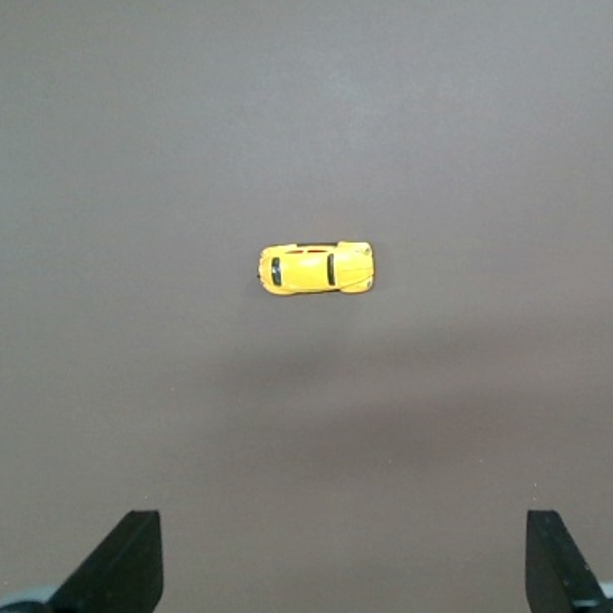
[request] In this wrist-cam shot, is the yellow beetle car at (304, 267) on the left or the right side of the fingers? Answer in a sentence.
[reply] In this image, the yellow beetle car at (304, 267) sits on the gripper's left.
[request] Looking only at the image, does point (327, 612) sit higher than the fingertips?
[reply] No.
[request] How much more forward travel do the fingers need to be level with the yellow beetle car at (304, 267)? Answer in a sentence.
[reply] The yellow beetle car at (304, 267) lies ahead of the gripper tips, along the gripper axis, by 15.6 in.
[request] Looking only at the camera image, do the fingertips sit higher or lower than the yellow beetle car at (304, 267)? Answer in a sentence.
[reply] The fingertips are lower in the camera image.
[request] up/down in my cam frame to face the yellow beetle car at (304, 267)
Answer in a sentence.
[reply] Going by the hand-eye camera, the hand must shift toward the yellow beetle car at (304, 267) up.
